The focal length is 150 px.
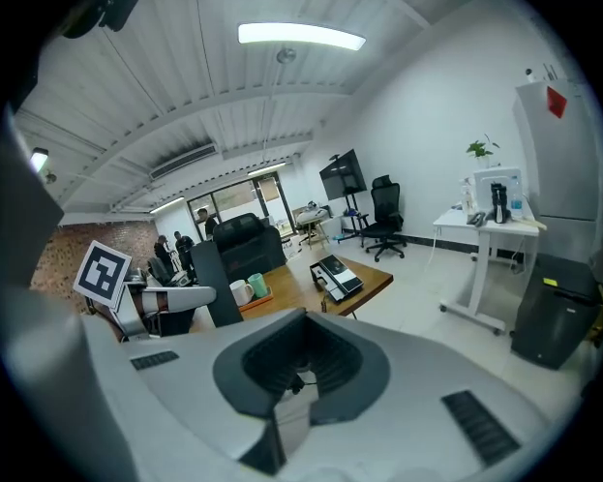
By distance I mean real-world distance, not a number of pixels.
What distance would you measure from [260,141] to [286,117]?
90.5 centimetres

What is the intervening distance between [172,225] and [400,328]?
561.4 cm

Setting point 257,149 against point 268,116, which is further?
point 257,149

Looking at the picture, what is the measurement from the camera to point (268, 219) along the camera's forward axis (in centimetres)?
232.6

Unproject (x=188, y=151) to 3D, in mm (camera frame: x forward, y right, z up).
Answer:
(2099, -2149, 1690)

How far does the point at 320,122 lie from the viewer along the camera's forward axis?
8.755ft

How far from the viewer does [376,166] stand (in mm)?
1989

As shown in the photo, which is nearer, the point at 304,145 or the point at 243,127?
the point at 243,127

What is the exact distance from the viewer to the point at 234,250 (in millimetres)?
858

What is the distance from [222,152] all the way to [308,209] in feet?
7.534

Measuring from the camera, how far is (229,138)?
233.8cm

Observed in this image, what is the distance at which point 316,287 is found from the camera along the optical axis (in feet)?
1.860

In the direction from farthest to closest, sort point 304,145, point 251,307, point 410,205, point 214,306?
point 304,145 → point 410,205 → point 251,307 → point 214,306

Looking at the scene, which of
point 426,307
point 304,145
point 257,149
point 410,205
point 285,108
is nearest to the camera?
point 426,307

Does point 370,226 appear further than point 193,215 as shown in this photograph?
No

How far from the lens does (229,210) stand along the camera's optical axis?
4.137m

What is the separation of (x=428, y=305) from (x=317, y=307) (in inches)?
44.29

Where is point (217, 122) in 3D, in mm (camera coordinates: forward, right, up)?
(1734, -1332, 1866)

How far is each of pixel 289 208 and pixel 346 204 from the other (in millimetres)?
2011

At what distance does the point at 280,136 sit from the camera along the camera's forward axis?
298.6 centimetres

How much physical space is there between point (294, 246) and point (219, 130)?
2974 millimetres

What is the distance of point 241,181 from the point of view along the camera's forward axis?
13.502 feet

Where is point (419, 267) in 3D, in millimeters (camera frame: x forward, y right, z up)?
(1368, 1329, -303)
